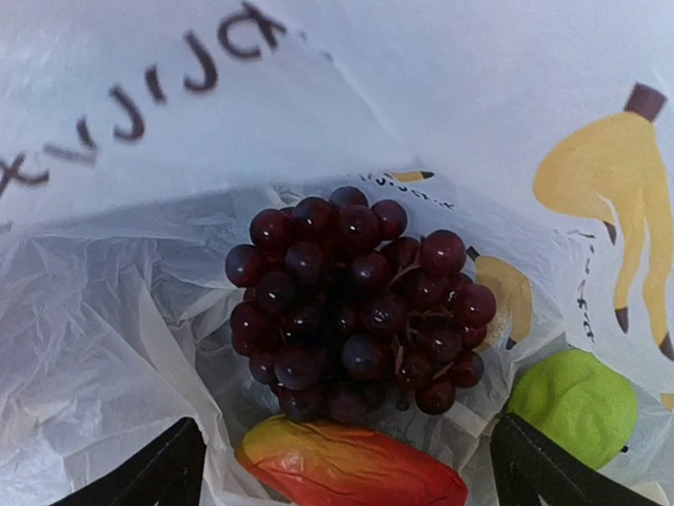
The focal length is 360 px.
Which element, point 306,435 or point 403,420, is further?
point 403,420

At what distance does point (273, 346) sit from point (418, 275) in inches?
2.82

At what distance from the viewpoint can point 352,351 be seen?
0.479 ft

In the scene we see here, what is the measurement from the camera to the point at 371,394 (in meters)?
0.152

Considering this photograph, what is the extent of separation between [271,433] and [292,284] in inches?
2.71

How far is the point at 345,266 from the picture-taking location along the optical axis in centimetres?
15.9

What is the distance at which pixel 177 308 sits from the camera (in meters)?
0.191

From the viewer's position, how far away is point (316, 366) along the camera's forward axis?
14.6 cm

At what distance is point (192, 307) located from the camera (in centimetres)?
19.1

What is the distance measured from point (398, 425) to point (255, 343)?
0.091m

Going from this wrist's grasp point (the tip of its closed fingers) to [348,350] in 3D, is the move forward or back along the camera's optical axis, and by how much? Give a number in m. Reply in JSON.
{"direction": "forward", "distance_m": 0.055}

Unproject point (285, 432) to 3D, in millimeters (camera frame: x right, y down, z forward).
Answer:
(-25, 80, 143)

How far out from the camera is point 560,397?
0.137 metres

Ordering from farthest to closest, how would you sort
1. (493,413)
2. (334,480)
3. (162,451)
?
(493,413) → (334,480) → (162,451)

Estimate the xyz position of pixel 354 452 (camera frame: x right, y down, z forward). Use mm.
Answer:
(5, 87, 138)

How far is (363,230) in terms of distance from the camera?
155 millimetres

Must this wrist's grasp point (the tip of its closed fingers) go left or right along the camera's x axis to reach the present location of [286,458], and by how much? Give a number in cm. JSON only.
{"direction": "left", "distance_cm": 2.6}

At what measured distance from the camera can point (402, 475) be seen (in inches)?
5.25

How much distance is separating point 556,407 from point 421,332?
77mm

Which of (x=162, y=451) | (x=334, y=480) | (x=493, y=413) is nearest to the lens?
(x=162, y=451)

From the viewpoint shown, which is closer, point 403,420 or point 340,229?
point 340,229

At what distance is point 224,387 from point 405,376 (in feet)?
0.335

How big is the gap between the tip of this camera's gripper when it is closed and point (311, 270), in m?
0.076

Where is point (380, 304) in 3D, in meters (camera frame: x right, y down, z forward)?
(0.016, 0.022, 0.150)

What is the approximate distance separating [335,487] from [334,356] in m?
0.059

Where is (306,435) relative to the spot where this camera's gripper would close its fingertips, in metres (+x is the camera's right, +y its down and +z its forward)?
(-0.017, 0.027, 0.050)
